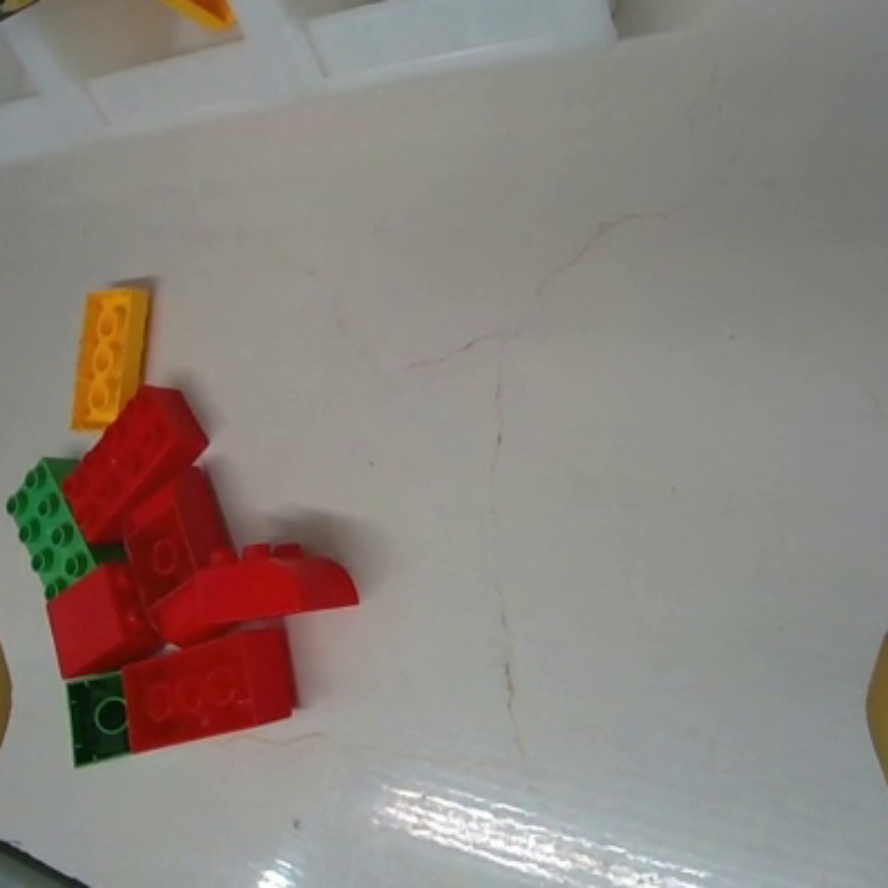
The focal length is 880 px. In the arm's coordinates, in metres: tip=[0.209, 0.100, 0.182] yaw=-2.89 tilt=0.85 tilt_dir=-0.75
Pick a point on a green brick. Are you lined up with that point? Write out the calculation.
Green brick: pixel (97, 699)
Spot straight below the gripper: (763, 595)
Offset right in the picture ≈ -0.243 m
Offset up in the picture ≈ -0.046 m
Picture right, in the arm's axes = (cos(yaw), sin(yaw)) = (cos(-2.89), sin(-2.89)) = (-0.969, -0.249)
Picture up, in the arm's axes = (-sin(yaw), cos(yaw)) = (0.249, -0.969)
Move = offset right · picture right + offset up · picture up = -0.243 · (-0.969, -0.249) + (-0.046) · (0.249, -0.969) = (0.224, 0.105) m
New position = tip + move = (0.209, 0.100) + (0.224, 0.105) = (0.433, 0.205) m
Length of the move = √(0.224² + 0.105²) = 0.247 m
Lined up (within 0.02 m)? 0.247 ≥ 0.02, so no
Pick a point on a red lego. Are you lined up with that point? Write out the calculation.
Red lego: pixel (224, 686)
Spot straight below the gripper: (763, 595)
Offset right in the picture ≈ -0.178 m
Offset up in the picture ≈ -0.036 m
Picture right, in the arm's axes = (cos(yaw), sin(yaw)) = (cos(-2.89), sin(-2.89)) = (-0.969, -0.249)
Picture up, in the arm's axes = (-sin(yaw), cos(yaw)) = (0.249, -0.969)
Move = offset right · picture right + offset up · picture up = -0.178 · (-0.969, -0.249) + (-0.036) · (0.249, -0.969) = (0.164, 0.079) m
New position = tip + move = (0.209, 0.100) + (0.164, 0.079) = (0.373, 0.179) m
Length of the move = √(0.164² + 0.079²) = 0.182 m
Lined up (within 0.02 m)? 0.182 ≥ 0.02, so no
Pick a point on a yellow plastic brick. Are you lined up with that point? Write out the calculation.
Yellow plastic brick: pixel (114, 313)
Spot straight below the gripper: (763, 595)
Offset right in the picture ≈ -0.261 m
Offset up in the picture ≈ 0.110 m
Picture right, in the arm's axes = (cos(yaw), sin(yaw)) = (cos(-2.89), sin(-2.89)) = (-0.969, -0.249)
Picture up, in the arm's axes = (-sin(yaw), cos(yaw)) = (0.249, -0.969)
Move = offset right · picture right + offset up · picture up = -0.261 · (-0.969, -0.249) + 0.110 · (0.249, -0.969) = (0.280, -0.042) m
New position = tip + move = (0.209, 0.100) + (0.280, -0.042) = (0.489, 0.058) m
Length of the move = √(0.280² + (-0.042)²) = 0.283 m
Lined up (within 0.02 m)? 0.283 ≥ 0.02, so no
